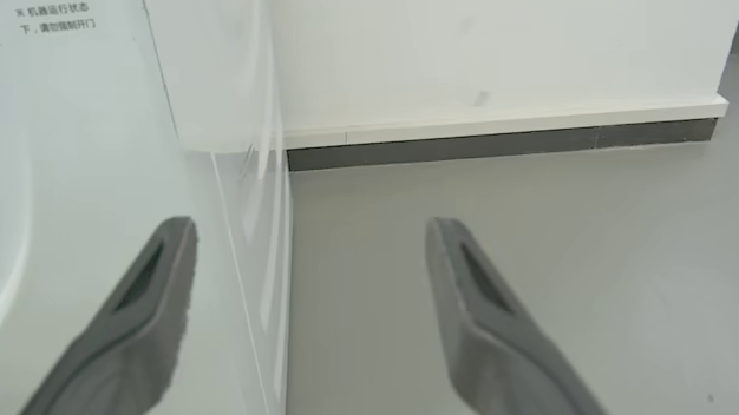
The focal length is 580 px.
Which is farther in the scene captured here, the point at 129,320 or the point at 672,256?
the point at 672,256

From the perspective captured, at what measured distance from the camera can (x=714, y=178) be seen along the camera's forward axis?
933mm

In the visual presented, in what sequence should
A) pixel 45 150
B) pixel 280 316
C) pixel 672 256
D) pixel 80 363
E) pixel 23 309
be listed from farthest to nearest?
pixel 672 256 → pixel 280 316 → pixel 23 309 → pixel 45 150 → pixel 80 363

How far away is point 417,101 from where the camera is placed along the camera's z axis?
934 millimetres

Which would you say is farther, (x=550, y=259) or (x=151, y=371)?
(x=550, y=259)

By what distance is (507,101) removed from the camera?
93.9cm

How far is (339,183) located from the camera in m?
0.967

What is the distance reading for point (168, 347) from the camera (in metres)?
0.087

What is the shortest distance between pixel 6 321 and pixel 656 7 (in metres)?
0.889

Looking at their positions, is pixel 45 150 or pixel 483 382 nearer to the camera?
pixel 483 382

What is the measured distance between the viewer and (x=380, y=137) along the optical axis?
3.157ft

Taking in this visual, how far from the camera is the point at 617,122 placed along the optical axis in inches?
37.73

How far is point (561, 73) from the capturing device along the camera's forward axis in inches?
36.02

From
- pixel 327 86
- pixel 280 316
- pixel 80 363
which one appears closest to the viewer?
pixel 80 363

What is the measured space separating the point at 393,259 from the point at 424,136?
243mm

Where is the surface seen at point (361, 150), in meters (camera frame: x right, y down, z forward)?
(-0.015, -0.097, 0.986)

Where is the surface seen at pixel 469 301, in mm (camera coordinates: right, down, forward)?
(15, 15, 94)

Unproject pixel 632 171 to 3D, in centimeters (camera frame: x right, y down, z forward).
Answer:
(40.5, -5.7, 95.7)

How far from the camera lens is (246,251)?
41.0cm

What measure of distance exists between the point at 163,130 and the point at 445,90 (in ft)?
2.368

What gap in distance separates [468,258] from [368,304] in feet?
2.150

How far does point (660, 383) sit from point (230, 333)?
1.657 feet

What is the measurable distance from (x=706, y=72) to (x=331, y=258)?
2.071 feet
